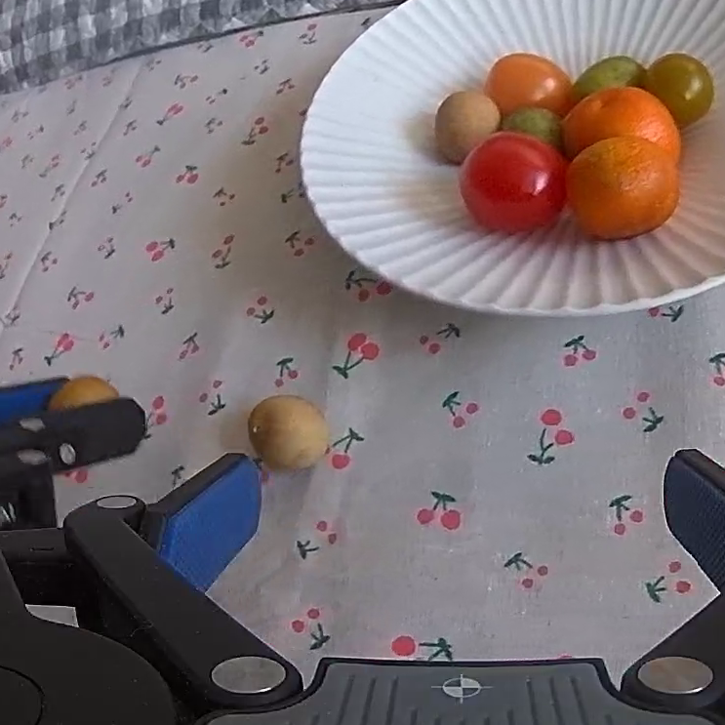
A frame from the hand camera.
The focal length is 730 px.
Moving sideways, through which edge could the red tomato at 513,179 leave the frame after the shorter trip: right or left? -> Right
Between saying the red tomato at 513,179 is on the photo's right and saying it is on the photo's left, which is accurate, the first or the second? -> The first
